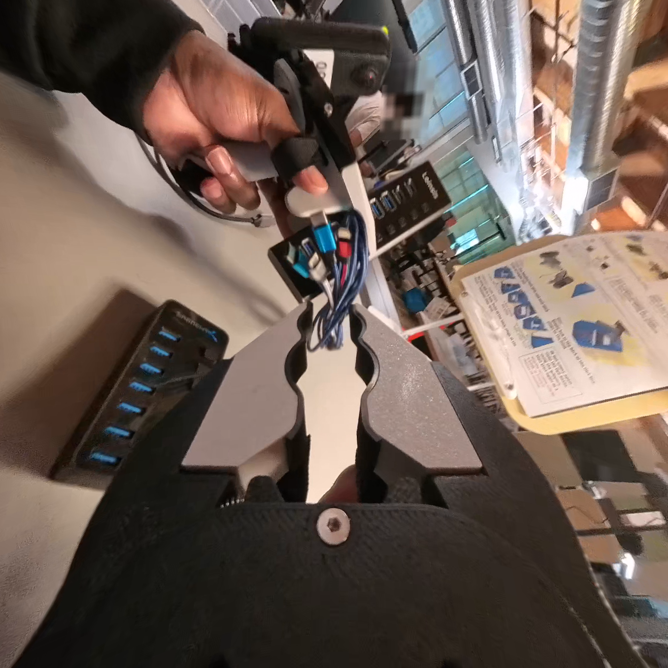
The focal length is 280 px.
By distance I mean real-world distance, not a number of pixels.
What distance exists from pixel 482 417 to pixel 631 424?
6849 mm

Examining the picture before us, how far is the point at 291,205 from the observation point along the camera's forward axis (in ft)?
0.69

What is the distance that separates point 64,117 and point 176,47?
10.6 cm

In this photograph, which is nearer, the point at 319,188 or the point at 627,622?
the point at 319,188

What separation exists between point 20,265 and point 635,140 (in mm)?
5980

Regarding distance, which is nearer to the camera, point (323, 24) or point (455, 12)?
point (323, 24)

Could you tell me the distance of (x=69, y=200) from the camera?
0.18m

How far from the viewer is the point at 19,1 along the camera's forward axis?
0.493ft

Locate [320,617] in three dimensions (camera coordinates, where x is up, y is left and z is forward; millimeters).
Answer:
(-41, 2, 41)

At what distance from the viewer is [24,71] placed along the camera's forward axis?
175 millimetres

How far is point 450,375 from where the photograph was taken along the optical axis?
0.09 metres

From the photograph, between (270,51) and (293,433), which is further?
(270,51)

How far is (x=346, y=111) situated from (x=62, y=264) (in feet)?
7.30

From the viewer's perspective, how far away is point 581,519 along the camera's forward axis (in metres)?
1.52

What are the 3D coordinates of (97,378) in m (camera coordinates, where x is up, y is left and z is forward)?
(-0.024, 0.131, 0.155)

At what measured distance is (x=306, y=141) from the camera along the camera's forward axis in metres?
0.19

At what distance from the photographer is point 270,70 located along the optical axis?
0.22 meters
